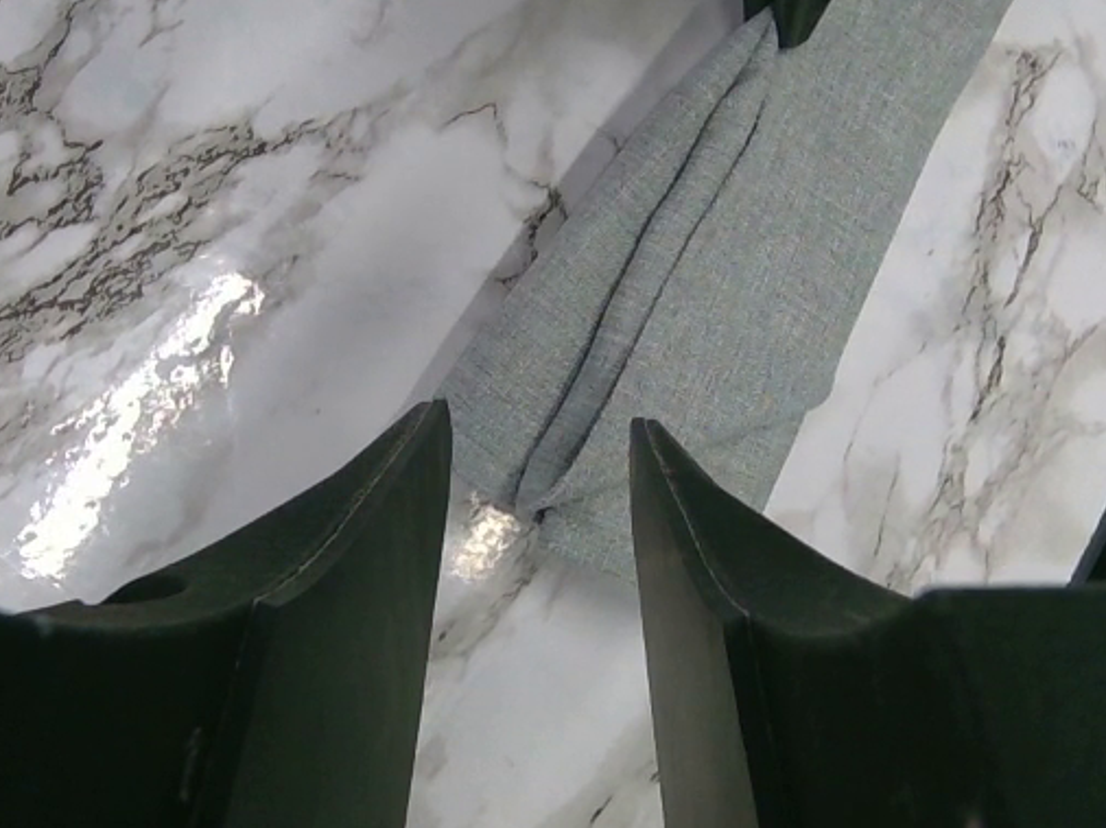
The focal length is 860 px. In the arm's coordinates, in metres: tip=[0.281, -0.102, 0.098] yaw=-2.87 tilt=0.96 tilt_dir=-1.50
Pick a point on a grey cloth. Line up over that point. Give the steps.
Grey cloth: pixel (691, 300)
Where the gripper would land: (471, 421)
Error right in the image ≈ 0.057 m
Error up in the image ≈ 0.030 m
Image right, in the arm's axes = (cos(yaw), sin(yaw)) = (cos(-2.87), sin(-2.87)) = (-0.963, -0.268)
Image up, in the arm's axes = (-sin(yaw), cos(yaw)) = (0.268, -0.963)
Move = error right · image right + error up · image up = 0.057 · (-0.963, -0.268) + 0.030 · (0.268, -0.963) = (-0.047, -0.044) m
Target = tip + move = (0.281, -0.102) + (-0.047, -0.044) = (0.234, -0.146) m
Distance to move = √((-0.047)² + (-0.044)²) = 0.064 m
Lined up to begin with (within 0.02 m)? 0.064 ≥ 0.02, so no
